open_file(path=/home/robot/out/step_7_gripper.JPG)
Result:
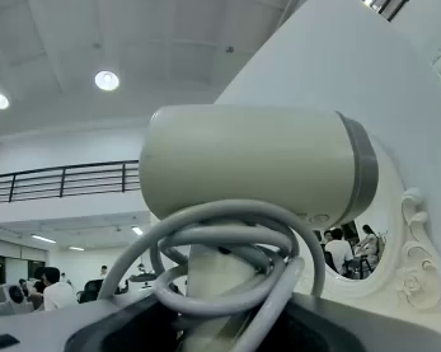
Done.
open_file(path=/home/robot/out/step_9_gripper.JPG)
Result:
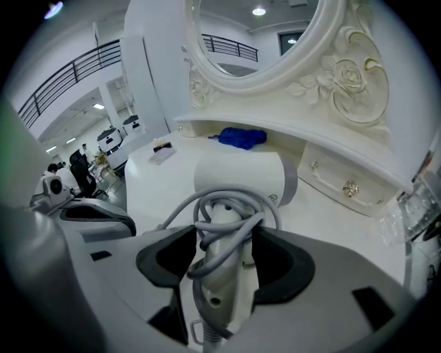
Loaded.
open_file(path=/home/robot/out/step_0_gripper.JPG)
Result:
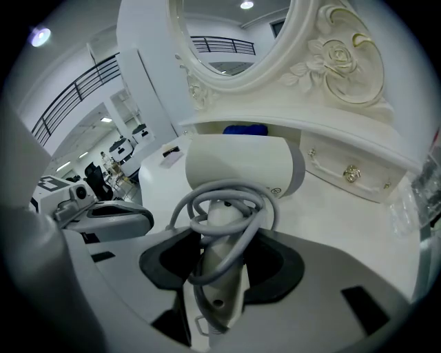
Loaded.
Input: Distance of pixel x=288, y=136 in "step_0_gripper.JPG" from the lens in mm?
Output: 230 mm
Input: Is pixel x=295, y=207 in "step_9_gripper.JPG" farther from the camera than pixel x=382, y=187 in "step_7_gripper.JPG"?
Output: No
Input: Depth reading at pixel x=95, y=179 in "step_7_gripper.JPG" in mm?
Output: 3487 mm
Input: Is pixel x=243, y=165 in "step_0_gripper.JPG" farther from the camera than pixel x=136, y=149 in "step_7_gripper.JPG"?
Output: No
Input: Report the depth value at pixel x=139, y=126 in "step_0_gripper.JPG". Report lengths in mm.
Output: 1804 mm
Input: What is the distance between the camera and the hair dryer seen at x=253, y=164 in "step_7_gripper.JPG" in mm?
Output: 92 mm
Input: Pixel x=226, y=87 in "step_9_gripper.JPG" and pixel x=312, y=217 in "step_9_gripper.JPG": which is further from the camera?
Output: Pixel x=226, y=87 in "step_9_gripper.JPG"
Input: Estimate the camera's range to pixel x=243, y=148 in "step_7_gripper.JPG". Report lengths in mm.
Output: 94 mm
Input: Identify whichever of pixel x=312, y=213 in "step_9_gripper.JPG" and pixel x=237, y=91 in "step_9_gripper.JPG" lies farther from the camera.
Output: Pixel x=237, y=91 in "step_9_gripper.JPG"
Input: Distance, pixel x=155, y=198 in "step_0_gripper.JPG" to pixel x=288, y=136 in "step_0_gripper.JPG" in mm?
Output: 377 mm
